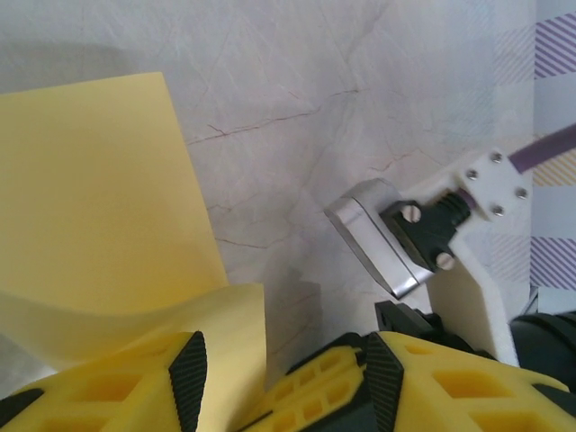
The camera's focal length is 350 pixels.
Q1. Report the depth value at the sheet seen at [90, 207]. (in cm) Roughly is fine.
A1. 10 centimeters.

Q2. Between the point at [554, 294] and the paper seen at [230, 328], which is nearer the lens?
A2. The paper seen at [230, 328].

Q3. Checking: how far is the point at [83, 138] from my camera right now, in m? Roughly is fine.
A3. 0.10 meters.

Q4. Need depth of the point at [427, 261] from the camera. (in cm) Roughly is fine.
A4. 11 centimeters.

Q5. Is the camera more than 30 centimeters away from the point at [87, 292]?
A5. No.

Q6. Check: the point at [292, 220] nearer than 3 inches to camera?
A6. No.

